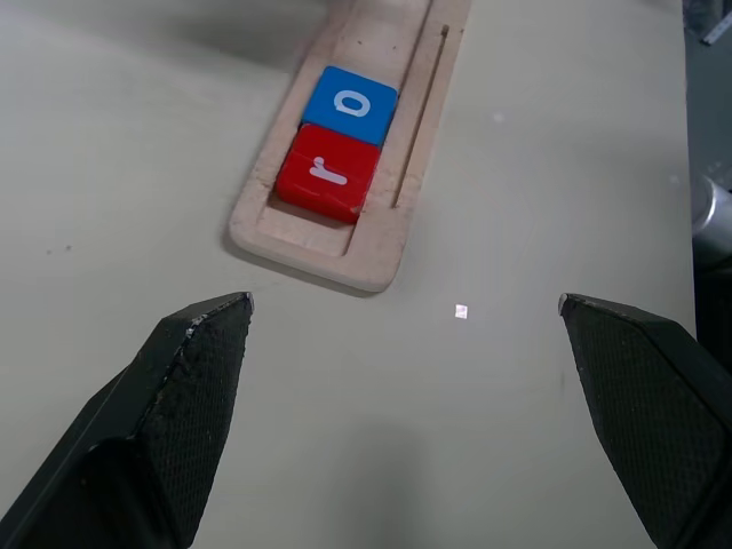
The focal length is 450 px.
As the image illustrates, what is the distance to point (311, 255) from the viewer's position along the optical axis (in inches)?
5.89

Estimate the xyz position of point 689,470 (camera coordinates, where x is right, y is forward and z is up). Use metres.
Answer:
(0.045, 0.062, -0.027)

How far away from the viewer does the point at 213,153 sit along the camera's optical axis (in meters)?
0.162

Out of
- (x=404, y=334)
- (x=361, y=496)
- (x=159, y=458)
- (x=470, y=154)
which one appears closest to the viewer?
(x=159, y=458)

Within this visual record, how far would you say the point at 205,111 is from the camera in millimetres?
168

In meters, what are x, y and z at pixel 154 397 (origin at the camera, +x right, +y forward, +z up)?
(-0.029, 0.061, -0.017)

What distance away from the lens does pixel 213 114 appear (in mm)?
168

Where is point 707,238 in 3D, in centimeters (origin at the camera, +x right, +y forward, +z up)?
(25.6, 33.3, 2.8)

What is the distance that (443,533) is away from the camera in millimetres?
122

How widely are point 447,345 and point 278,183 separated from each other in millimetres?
79

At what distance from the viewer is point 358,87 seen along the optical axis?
0.175m

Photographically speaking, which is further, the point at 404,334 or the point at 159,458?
the point at 404,334

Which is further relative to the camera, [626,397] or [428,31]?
[428,31]

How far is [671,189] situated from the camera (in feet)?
0.636

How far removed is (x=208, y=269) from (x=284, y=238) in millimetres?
26

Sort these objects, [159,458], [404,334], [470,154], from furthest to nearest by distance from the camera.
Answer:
[470,154] > [404,334] > [159,458]

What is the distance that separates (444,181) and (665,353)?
11.6 cm

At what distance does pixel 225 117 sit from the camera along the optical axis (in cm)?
16.9

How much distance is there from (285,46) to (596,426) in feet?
0.590

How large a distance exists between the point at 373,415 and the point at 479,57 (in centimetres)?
16.3

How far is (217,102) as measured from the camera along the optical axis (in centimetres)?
17.1

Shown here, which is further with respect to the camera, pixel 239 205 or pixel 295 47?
pixel 295 47
